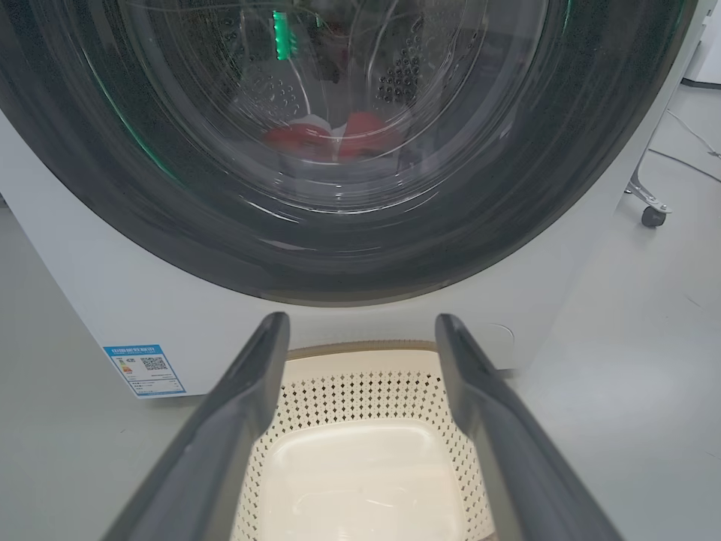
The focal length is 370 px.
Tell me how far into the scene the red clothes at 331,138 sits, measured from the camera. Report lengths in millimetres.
379
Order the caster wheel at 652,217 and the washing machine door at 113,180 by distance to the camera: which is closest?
washing machine door
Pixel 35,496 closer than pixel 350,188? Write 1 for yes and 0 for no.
0
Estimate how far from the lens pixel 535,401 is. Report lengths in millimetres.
512
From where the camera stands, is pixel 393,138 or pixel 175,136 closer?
pixel 175,136
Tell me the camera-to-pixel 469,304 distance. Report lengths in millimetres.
423
